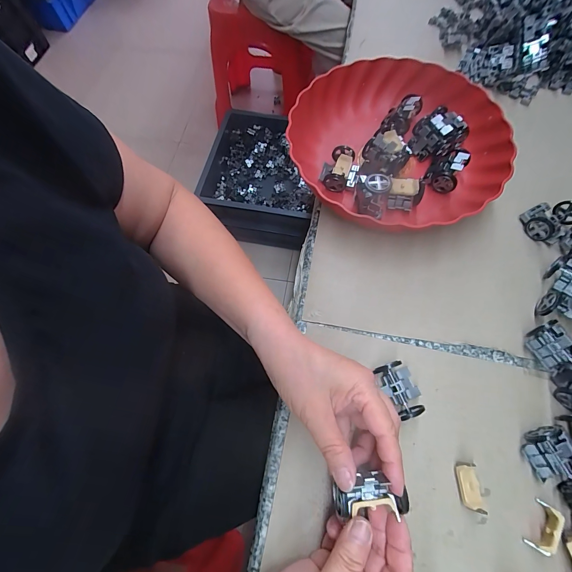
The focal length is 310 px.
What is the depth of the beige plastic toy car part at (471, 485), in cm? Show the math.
Edges: (462, 462), (476, 512)
True size ≈ 4.3 cm
Size in the image = sqrt((476 - 462)^2 + (512 - 462)^2) = 52 px
Depth = focal length * true size / size in the image = 310 * 4.3 / 52 = 25.6 cm
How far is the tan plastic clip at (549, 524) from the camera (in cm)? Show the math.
Edges: (552, 506), (537, 551)
True size ≈ 3.8 cm
Size in the image = sqrt((552 - 537)^2 + (551 - 506)^2) = 47 px
Depth = focal length * true size / size in the image = 310 * 3.8 / 47 = 25.1 cm
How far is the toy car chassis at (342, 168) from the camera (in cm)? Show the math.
Edges: (340, 145), (340, 192)
True size ≈ 5.7 cm
Size in the image = 192 - 145 = 47 px
Depth = focal length * true size / size in the image = 310 * 5.7 / 47 = 37.6 cm
